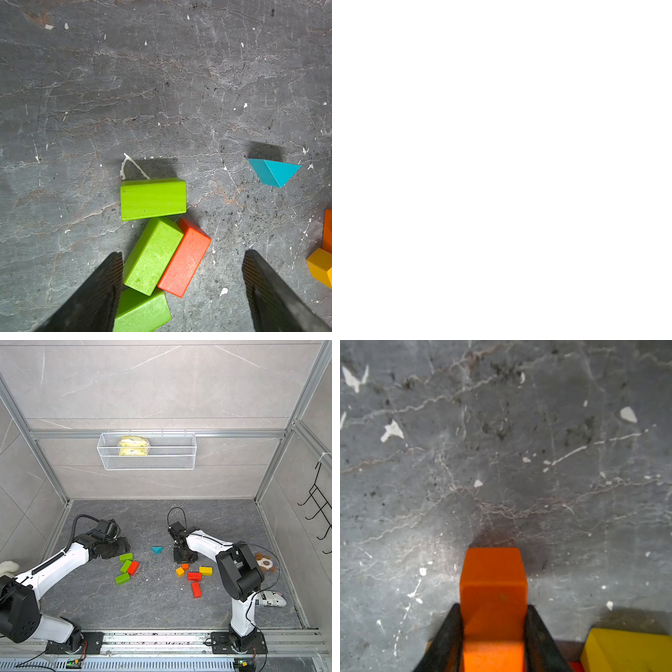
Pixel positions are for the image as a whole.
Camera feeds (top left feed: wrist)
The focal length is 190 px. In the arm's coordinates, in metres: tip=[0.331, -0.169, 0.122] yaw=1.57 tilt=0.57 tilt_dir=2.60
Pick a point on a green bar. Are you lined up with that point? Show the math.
Green bar: at (152, 255)
Spot straight below the gripper: (155, 220)
Offset right in the image ~ -0.003 m
Offset up in the image ~ -0.030 m
Image right, in the arm's axes = (cos(yaw), sin(yaw)) = (cos(1.57), sin(1.57)) = (0.001, 1.000)
Image up, in the arm's axes = (-sin(yaw), cos(yaw)) = (-1.000, 0.001)
Move = offset right * image right + offset up * image up = -0.003 * (0.001, 1.000) + (-0.030) * (-1.000, 0.001) = (0.030, -0.003) m
Target = tip + move = (0.331, -0.169) + (0.030, -0.003) = (0.361, -0.172) m
Length of the move = sqrt(0.030**2 + (-0.003)**2) = 0.030 m
Lined up (within 0.02 m)? 0.030 >= 0.02, so no
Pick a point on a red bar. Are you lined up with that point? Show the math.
Red bar: at (188, 267)
Spot straight below the gripper: (155, 220)
Offset right in the image ~ 0.032 m
Offset up in the image ~ -0.045 m
Image right, in the arm's axes = (cos(yaw), sin(yaw)) = (cos(1.57), sin(1.57)) = (0.001, 1.000)
Image up, in the arm's axes = (-sin(yaw), cos(yaw)) = (-1.000, 0.001)
Move = offset right * image right + offset up * image up = 0.032 * (0.001, 1.000) + (-0.045) * (-1.000, 0.001) = (0.045, 0.032) m
Target = tip + move = (0.331, -0.169) + (0.045, 0.032) = (0.376, -0.137) m
Length of the move = sqrt(0.045**2 + 0.032**2) = 0.055 m
Lined up (within 0.02 m)? 0.055 >= 0.02, so no
